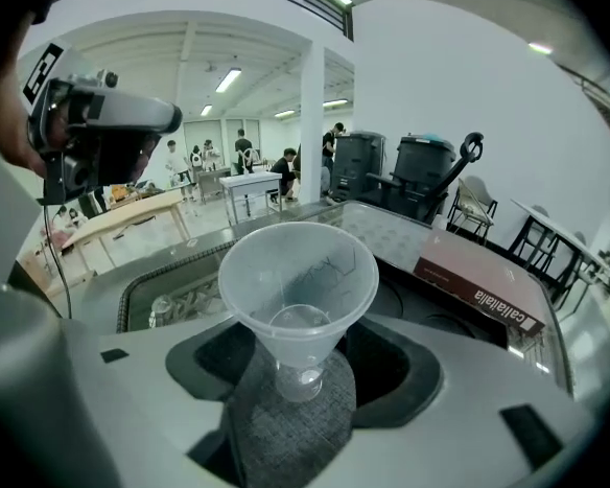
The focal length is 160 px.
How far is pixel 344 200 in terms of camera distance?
1.998m

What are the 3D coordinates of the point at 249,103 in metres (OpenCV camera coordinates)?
(-1.744, -4.415, 3.764)

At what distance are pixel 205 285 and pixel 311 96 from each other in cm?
232.6

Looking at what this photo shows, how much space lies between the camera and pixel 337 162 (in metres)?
1.846

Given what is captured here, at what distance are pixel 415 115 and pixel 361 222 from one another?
228.0 centimetres

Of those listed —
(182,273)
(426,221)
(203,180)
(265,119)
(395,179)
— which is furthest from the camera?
(265,119)

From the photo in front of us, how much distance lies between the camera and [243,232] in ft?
5.220

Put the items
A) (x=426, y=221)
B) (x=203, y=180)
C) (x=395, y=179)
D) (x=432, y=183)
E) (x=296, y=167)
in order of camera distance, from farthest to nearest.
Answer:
(x=203, y=180), (x=296, y=167), (x=395, y=179), (x=432, y=183), (x=426, y=221)

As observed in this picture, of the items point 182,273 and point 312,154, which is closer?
point 182,273

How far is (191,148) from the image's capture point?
4.366 m

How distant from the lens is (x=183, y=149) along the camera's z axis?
4179mm

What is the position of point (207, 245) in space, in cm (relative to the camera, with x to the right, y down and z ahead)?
(-93.5, 1.9, 136.6)

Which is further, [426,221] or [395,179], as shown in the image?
[395,179]

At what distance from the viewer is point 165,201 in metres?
1.228

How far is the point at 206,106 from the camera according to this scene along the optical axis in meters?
2.912

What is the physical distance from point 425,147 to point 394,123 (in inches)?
37.59

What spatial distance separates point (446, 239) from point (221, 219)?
2.872 metres

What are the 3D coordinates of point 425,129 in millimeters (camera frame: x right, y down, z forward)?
(1541, -1417, 1427)

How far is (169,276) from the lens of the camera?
0.205 metres

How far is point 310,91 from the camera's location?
148.7cm

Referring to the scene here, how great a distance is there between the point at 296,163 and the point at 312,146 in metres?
0.695

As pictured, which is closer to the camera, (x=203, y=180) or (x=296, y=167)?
(x=296, y=167)

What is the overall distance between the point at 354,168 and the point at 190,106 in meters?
5.099
